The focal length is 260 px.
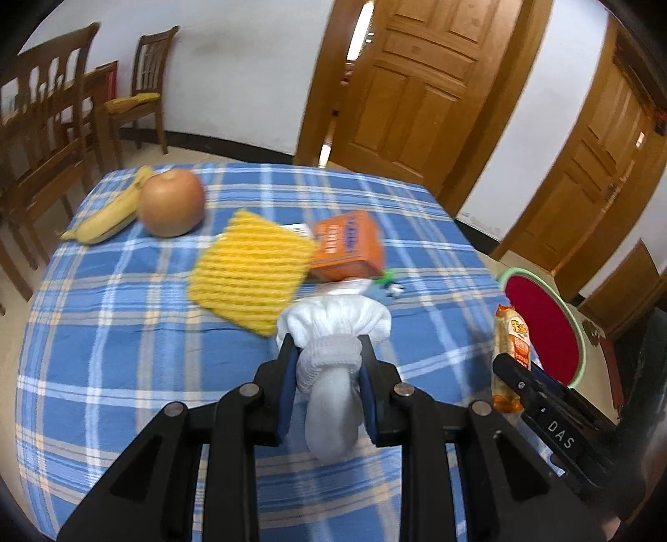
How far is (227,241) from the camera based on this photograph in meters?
0.184

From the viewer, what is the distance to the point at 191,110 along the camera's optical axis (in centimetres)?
120.8

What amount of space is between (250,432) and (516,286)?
499mm

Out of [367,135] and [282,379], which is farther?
[367,135]

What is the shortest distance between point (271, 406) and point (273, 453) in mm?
95

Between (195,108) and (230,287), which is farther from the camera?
(195,108)

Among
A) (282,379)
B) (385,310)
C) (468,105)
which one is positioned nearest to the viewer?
(282,379)

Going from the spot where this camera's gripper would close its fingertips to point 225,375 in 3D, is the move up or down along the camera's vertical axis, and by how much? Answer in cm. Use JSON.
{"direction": "down", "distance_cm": 3.3}

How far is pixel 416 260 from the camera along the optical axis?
28.8 cm

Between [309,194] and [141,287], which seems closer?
[141,287]

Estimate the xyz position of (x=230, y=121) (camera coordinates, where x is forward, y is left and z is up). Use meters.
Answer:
(1.250, 0.601, 0.921)

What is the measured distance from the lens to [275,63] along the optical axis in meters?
0.959

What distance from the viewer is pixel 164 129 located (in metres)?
1.319

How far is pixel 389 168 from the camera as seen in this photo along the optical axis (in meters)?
1.503

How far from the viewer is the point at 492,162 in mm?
1027

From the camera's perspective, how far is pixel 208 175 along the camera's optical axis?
0.303m

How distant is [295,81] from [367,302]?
1.357 meters

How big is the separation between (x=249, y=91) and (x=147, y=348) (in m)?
1.466

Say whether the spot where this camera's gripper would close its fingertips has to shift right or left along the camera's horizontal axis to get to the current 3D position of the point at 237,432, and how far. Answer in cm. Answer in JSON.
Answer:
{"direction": "left", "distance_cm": 2.4}

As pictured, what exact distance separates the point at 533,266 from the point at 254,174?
2088mm

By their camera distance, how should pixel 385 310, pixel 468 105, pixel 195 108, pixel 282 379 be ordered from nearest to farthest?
pixel 282 379 → pixel 385 310 → pixel 468 105 → pixel 195 108

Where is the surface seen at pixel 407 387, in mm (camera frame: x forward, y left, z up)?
(75, -25, -36)

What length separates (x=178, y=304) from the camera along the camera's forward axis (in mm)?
177

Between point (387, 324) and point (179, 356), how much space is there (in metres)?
0.142

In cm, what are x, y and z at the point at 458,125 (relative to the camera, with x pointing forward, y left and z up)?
(113.1, -71.7, 84.4)

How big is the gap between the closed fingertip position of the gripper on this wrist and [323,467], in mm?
88

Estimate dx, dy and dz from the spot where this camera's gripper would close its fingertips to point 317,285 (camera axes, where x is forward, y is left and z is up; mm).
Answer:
(93, 11, 26)
